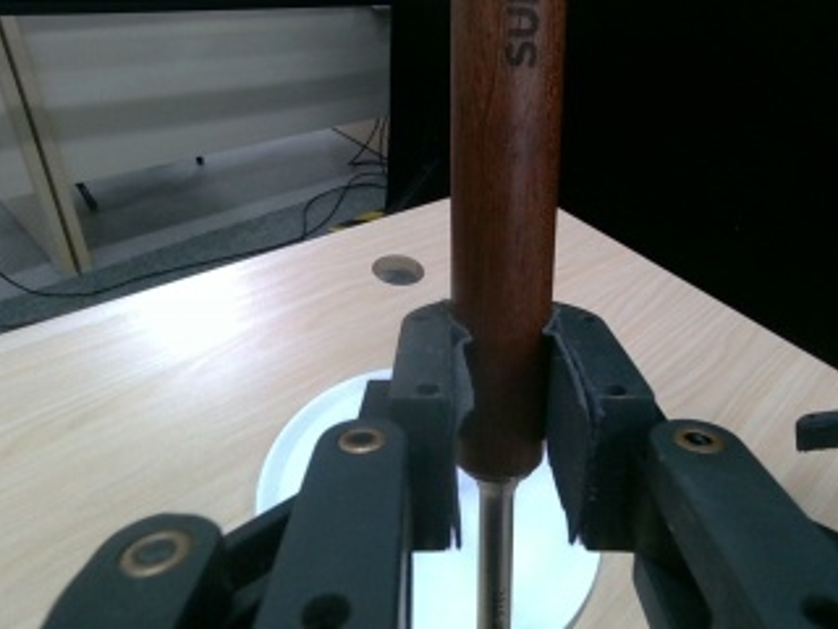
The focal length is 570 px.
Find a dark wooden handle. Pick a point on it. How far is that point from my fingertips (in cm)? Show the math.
Where the fingertips would meet: at (493, 352), depth ≈ 11.4 cm
Dark wooden handle: at (509, 32), depth ≈ 8.2 cm
Forward = object depth − fingertip depth = 8.2 − 11.4 = -3.2 cm
Right of the fingertips ≈ 0.0 cm
Down from the fingertips ≈ -4.8 cm
Distance = √(forward² + right² + down²) = √((-3.2)² + 0.0² + (-4.8)²) = 5.8 cm
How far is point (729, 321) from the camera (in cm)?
56.0
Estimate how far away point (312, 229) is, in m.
1.802
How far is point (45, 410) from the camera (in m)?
0.364
